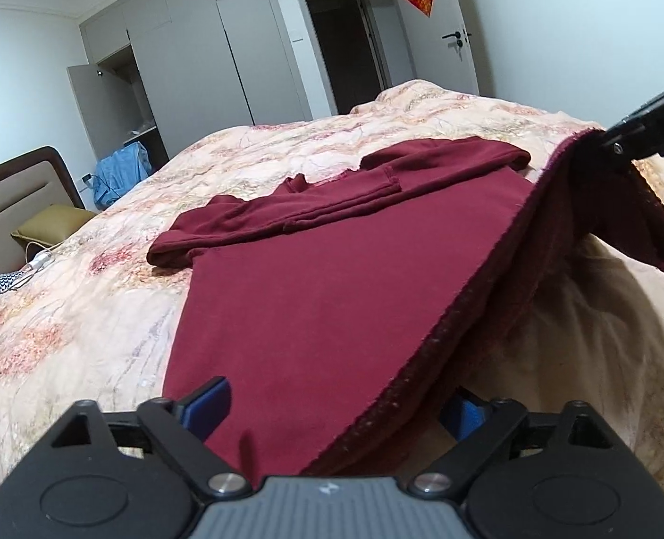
### camera-to-pixel <144, 292> minus camera-to-pixel <529, 321> (cm)? Tell me briefly.
By about 17.1 centimetres.

### Out of pixel <375, 305> and pixel <100, 42>, which is closer in? Tell me briefly.
Pixel <375, 305> is nearer.

### depth of pixel <151, 165>
(in cm) Tell me briefly.
Somewhere near 276.7 centimetres.

### Depth-wise, which is further back, pixel <216, 322> or pixel <192, 476>? Tell me briefly.
Pixel <216, 322> is deeper.

### I want to know how far pixel <375, 305> is from pixel <144, 292>. (in cm) Tell me briefly.
Roughly 27.9 centimetres.

### How far apart are pixel <151, 165> and pixel <529, 321> in real space, point to point (cm)? Tell me briefly.
Roughly 326.4 centimetres in a straight line.

